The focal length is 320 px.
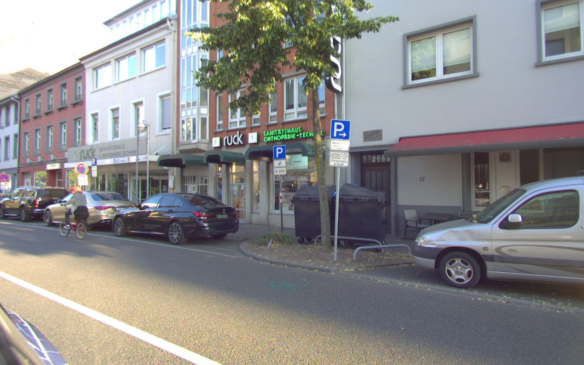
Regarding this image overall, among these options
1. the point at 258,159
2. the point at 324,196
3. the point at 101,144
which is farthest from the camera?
the point at 101,144

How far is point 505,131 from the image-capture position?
8158 mm

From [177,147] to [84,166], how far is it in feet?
19.3

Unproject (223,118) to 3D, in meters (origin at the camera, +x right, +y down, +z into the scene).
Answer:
(-3.06, -2.77, 14.18)

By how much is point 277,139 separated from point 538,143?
8175mm

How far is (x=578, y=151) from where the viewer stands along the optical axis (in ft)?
25.4

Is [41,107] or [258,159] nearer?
[258,159]

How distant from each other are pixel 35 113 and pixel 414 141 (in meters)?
30.2

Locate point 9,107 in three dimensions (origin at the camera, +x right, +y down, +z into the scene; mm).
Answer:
(-26195, -6739, 29549)

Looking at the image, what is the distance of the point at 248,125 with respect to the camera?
528 inches

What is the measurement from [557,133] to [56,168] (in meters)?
28.2

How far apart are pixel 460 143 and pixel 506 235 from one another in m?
3.50

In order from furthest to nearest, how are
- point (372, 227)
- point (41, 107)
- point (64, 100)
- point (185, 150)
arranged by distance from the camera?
point (41, 107) > point (64, 100) > point (185, 150) > point (372, 227)

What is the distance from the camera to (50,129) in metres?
25.0

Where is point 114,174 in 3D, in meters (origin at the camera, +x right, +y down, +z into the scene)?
(-10.61, -0.48, 19.13)

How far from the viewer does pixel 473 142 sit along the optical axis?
7473mm

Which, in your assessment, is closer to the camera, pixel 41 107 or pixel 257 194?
pixel 257 194

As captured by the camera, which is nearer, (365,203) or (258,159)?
(365,203)

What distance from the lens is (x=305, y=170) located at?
12.0m

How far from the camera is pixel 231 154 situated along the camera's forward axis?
1292cm

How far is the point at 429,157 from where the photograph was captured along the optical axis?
961cm

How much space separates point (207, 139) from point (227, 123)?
3.58 m

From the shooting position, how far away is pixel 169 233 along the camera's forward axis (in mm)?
8963
